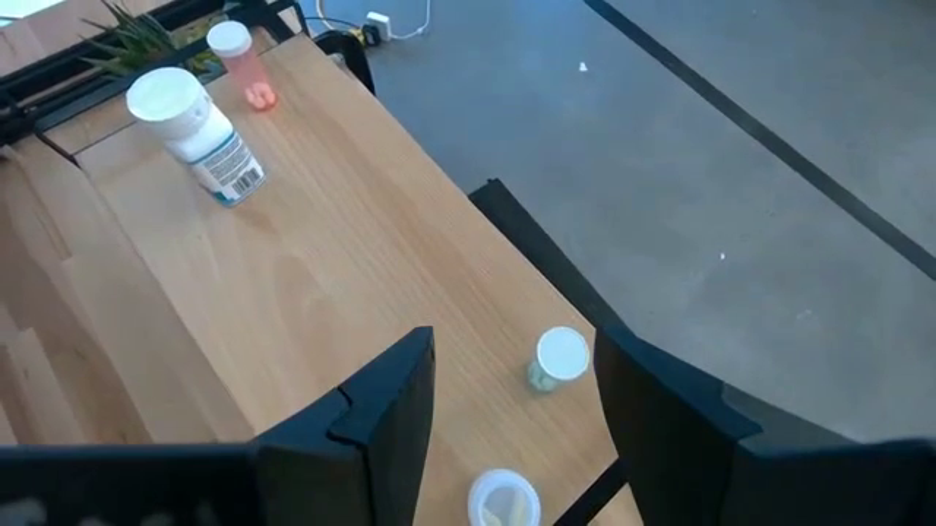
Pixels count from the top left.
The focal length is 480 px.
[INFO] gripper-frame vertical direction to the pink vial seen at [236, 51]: Up
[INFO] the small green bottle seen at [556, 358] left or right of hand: Right
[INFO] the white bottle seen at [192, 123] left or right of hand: Left
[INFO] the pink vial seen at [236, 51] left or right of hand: Left
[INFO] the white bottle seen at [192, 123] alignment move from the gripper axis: 0.174 m left, 0.037 m up
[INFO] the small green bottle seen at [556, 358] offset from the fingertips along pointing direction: 0.105 m
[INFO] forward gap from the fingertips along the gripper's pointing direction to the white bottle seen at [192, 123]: 0.183 m
